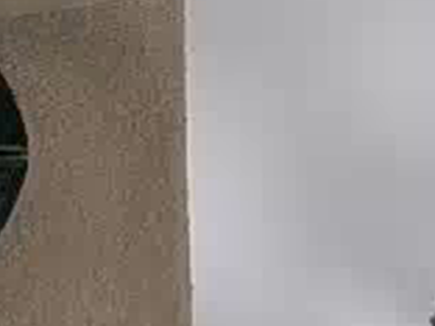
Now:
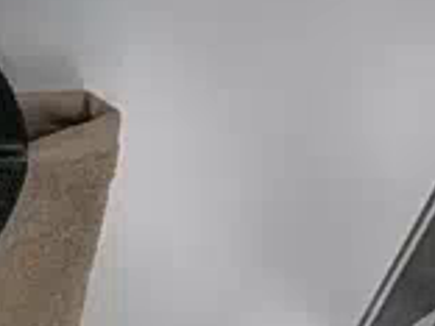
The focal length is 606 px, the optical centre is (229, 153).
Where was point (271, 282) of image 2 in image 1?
[374, 106]
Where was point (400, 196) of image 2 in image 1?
out of view
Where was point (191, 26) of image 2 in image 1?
out of view
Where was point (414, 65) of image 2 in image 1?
out of view
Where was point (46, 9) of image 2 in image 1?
out of view
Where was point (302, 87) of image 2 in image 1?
out of view
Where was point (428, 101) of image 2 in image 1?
out of view
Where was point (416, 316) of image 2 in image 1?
out of view
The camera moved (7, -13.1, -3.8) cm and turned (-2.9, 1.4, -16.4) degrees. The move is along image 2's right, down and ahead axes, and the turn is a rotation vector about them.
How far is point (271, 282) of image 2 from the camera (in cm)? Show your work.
Same point in image 1: (374, 106)
Lens distortion: small
Without the rotation = (374, 106) rotated by (2.9, -1.4, 16.4) degrees = (371, 117)
Shift in y = 117 - 282 = -165 px
Pixels from centre = 117 - 153 = -36 px
Depth = (focal length * move down - pixels from centre * move ahead) / shift = (606 * (-13.1) - (-36) * (-3.8)) / (-165) = (-7938.6 - 136.8) / (-165) = -8075.4 / (-165) = 48.9 cm
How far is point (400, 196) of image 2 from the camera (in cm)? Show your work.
Same point in image 1: out of view, so can't triangulate
Depth by eye ~ 53.9 cm
